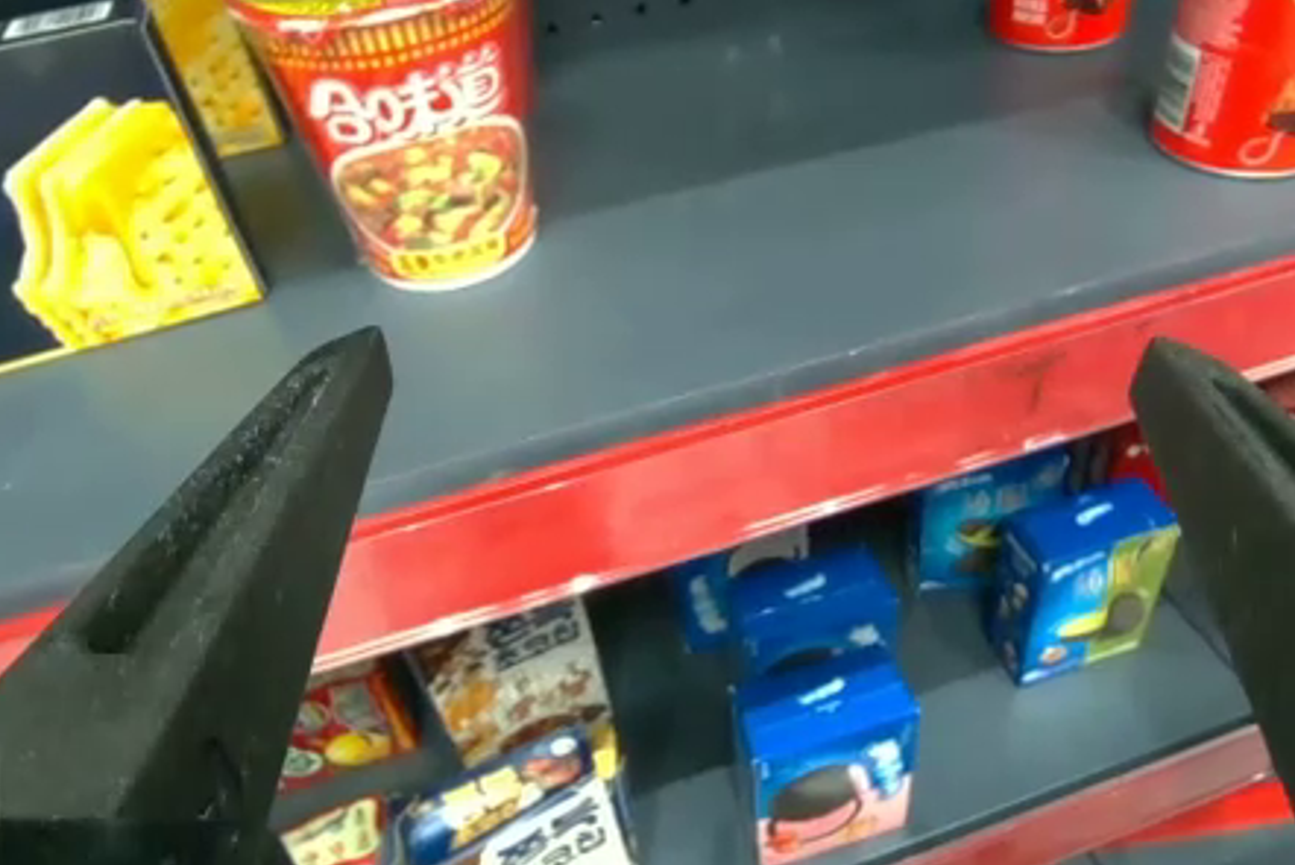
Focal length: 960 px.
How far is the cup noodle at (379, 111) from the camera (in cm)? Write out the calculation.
True size ≈ 7.5 cm
Opposite edges: (297, 120), (527, 97)
Size in the image = √((527 − 297)² + (120 − 97)²) = 231 px
Distance = focal length × true size ÷ size in the image = 960 × 7.5 ÷ 231 = 31.2 cm
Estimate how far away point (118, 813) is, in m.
0.066
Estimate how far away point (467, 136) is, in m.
0.315
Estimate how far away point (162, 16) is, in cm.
40.0
